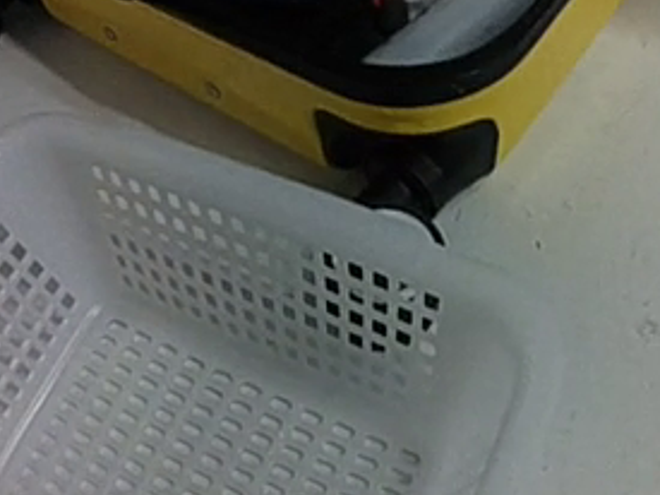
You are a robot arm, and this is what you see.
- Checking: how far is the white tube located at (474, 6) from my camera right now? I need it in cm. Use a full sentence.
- From the viewpoint of this photo, the white tube located at (474, 6) is 42.3 cm away.
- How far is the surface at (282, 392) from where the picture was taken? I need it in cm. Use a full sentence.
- Looking through the camera, the surface at (282, 392) is about 37.6 cm away.
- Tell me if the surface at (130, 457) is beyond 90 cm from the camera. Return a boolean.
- False
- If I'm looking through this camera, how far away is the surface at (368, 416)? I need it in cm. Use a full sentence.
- From where the picture was taken, the surface at (368, 416) is about 36.5 cm away.
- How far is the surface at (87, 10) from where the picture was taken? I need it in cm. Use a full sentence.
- The distance from the camera to the surface at (87, 10) is 45.6 cm.
